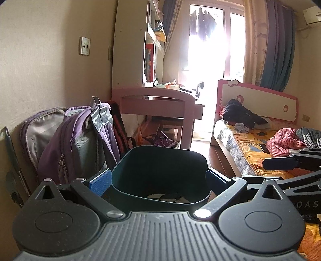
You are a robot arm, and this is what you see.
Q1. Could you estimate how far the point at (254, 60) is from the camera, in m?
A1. I'd say 1.615 m.

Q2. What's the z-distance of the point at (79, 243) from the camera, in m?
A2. 0.037 m or so.

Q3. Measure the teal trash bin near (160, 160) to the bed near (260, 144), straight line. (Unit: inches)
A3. They're about 45.2 in apart.

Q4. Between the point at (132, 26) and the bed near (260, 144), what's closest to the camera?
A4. Closer: the point at (132, 26)

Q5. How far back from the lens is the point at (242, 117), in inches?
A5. It's roughly 60.9 in from the lens.

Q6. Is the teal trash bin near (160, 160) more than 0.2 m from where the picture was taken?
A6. Yep.

